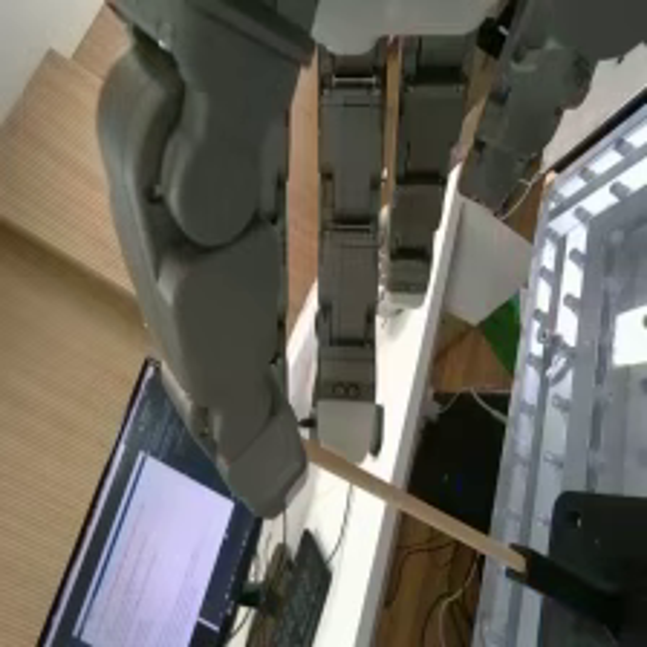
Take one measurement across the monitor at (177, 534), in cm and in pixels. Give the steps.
Real size ≈ 32.5 cm
Endpoints: (93, 502), (250, 562)
Apparent size = sqrt((250 - 93)^2 + (562 - 502)^2) = 168 px
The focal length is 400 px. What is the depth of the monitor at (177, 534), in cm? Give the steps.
Depth = focal length * real size / apparent size = 400 * 32.5 / 168 = 77.4 cm
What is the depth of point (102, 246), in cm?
231.2
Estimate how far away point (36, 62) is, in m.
2.470
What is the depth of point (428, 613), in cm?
140.6
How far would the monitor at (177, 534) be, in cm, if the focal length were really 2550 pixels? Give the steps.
Depth = focal length * real size / apparent size = 2550 * 32.5 / 168 = 493.3 cm
